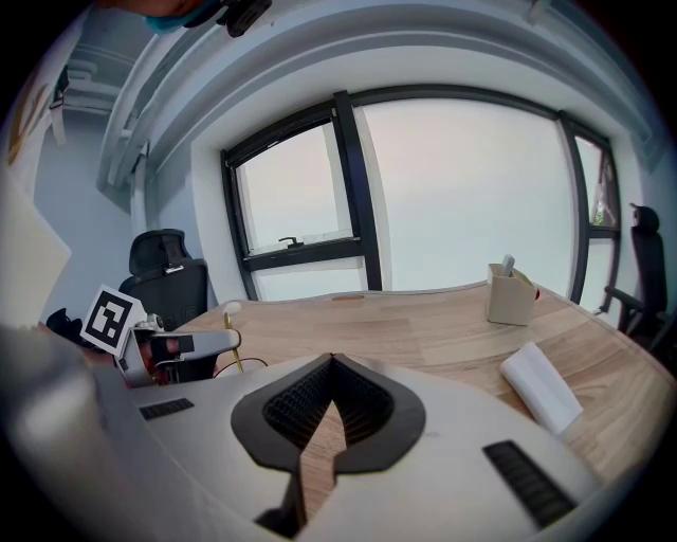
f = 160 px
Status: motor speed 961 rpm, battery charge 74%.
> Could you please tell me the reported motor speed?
The reported motor speed is 961 rpm.
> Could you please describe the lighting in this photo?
Bright, soft daylight
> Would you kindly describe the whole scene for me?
This is a wide, fisheye view of a room with a wooden table in front of large dark-framed windows. A gripper with black fingertips fills the foreground, and another device with a black-and-white square marker is on the left. A light-coloured holder and a white object rest on the right of the table, with black office chairs to either side.
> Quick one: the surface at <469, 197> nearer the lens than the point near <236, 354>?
No.
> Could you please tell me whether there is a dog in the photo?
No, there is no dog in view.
